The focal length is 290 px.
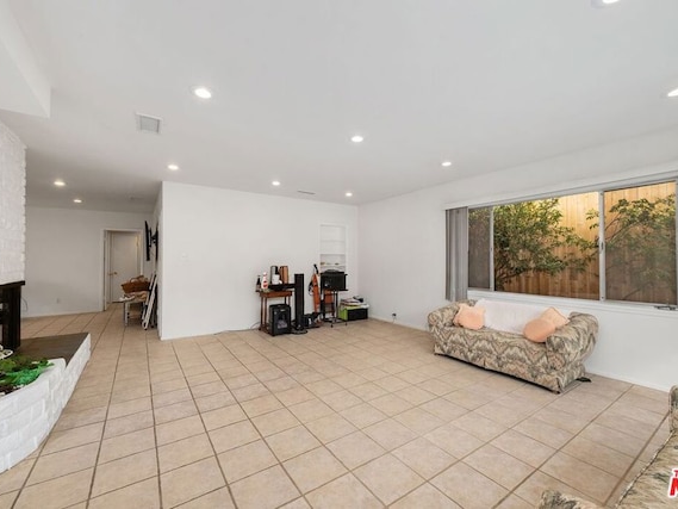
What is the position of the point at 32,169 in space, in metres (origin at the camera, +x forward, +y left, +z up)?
(4.37, 4.50, 1.25)

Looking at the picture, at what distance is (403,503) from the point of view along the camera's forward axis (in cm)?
162

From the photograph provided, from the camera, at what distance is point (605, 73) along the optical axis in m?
2.02

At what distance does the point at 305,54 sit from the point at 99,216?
8287mm

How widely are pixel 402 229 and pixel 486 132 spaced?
3.06 metres

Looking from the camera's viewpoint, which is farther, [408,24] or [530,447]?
[530,447]

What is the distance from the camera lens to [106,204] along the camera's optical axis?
22.6 feet

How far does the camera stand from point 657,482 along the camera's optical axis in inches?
45.8

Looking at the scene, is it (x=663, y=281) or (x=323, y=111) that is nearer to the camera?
(x=323, y=111)

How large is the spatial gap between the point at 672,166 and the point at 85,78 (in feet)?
17.1

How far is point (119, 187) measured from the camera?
17.6 ft

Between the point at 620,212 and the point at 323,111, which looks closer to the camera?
the point at 323,111

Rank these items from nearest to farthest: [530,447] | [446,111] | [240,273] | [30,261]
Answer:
[530,447] → [446,111] → [240,273] → [30,261]

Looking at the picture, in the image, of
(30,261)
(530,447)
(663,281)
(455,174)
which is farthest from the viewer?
(30,261)

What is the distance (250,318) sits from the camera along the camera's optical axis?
5.67 meters

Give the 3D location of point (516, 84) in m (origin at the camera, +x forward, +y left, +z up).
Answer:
(2.14, -1.33, 1.27)

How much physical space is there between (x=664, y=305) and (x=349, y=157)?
3.81 meters

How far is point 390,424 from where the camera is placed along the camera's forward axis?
239 centimetres

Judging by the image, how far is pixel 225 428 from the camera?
7.79 ft

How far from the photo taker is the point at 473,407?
105 inches

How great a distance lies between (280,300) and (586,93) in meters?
5.37

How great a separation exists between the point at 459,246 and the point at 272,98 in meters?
3.69

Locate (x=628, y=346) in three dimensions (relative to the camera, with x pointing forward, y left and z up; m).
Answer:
(3.16, -3.21, -1.02)
